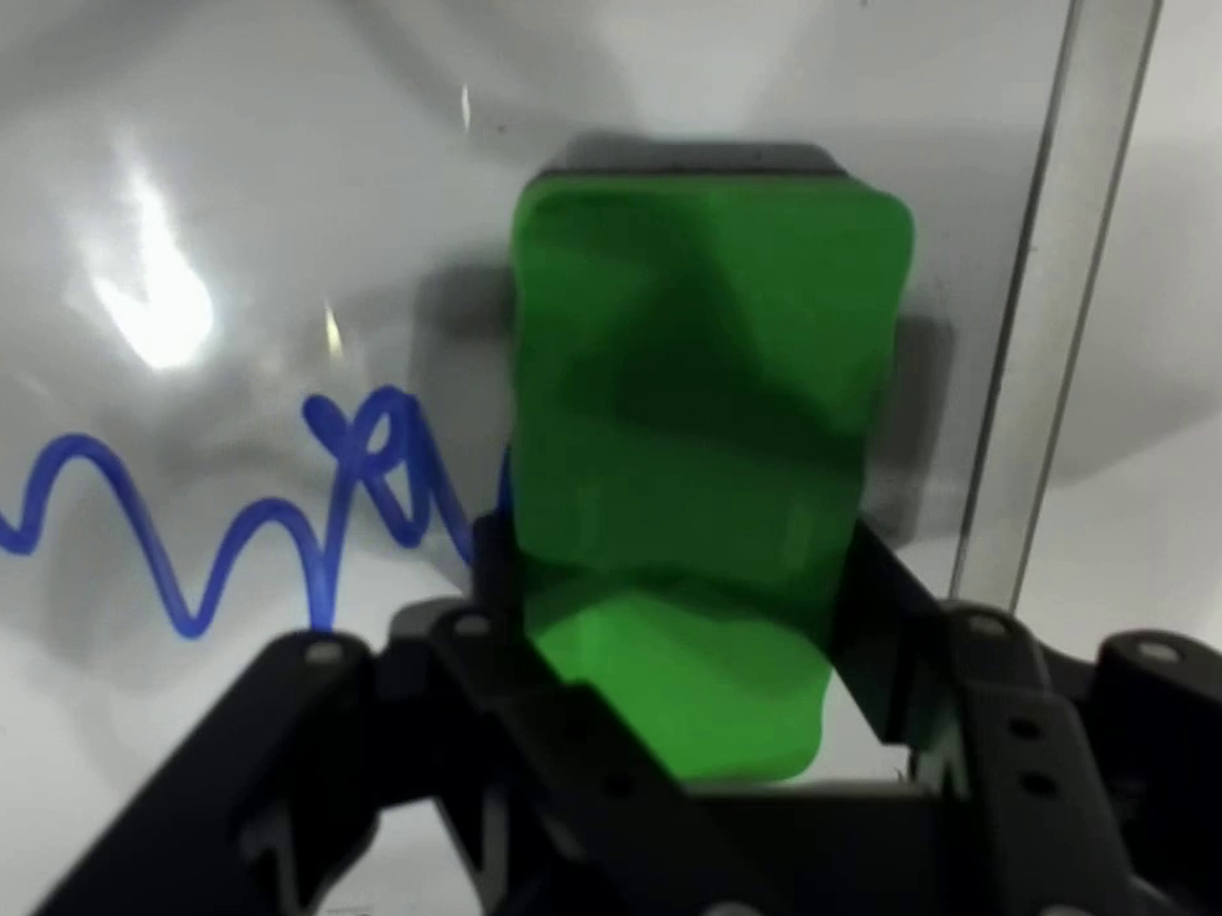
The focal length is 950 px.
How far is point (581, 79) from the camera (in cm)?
14.4
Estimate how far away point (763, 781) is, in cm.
16.5
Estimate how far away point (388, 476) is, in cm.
17.1
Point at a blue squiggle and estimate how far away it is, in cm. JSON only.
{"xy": [145, 520], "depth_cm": 17.3}
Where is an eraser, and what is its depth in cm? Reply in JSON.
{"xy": [705, 376], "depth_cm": 13.8}
